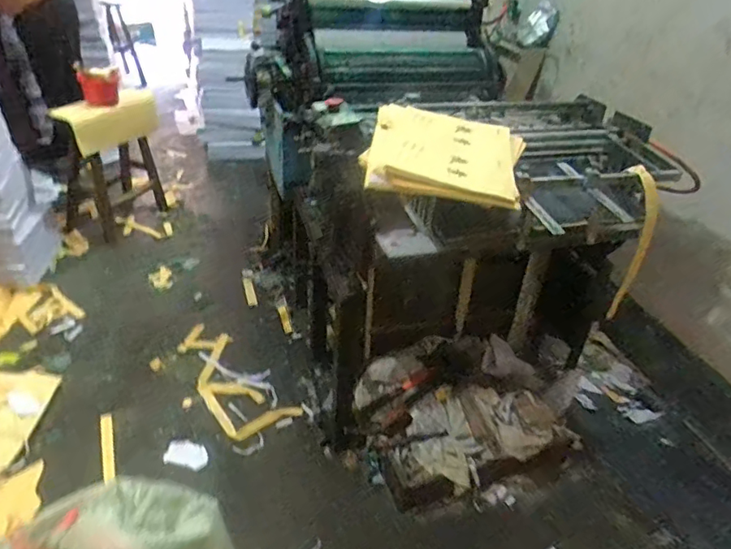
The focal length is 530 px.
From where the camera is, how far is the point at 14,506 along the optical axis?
149.9cm

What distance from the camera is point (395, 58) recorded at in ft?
6.284

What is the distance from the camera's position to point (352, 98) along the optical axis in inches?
68.85

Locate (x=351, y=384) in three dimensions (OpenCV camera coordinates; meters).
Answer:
(-0.044, 0.343, 1.648)

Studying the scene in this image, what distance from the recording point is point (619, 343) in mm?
2188

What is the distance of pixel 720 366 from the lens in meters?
1.796

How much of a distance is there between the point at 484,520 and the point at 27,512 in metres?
1.271

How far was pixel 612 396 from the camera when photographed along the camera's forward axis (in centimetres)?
206.7

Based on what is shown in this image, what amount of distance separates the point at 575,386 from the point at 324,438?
1.010 metres

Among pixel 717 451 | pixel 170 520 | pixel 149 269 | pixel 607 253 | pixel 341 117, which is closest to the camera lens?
pixel 170 520

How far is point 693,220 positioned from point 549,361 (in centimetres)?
69.3

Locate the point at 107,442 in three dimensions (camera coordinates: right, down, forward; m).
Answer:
(-0.845, 0.550, 1.731)

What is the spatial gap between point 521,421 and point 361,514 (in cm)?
56.1

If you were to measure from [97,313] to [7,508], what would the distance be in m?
0.964

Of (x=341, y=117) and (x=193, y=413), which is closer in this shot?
(x=341, y=117)

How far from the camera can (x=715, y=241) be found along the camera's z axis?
1751 millimetres

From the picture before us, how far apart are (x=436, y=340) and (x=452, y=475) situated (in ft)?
1.484

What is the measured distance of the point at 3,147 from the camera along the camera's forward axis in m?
2.258

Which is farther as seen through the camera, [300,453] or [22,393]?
[22,393]

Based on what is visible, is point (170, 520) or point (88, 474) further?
point (88, 474)

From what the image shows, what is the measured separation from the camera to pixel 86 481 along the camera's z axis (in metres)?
1.584

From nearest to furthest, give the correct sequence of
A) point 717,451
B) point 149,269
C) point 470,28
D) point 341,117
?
point 341,117 < point 717,451 < point 470,28 < point 149,269

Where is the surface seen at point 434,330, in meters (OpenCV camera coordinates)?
(0.237, 0.193, 1.806)
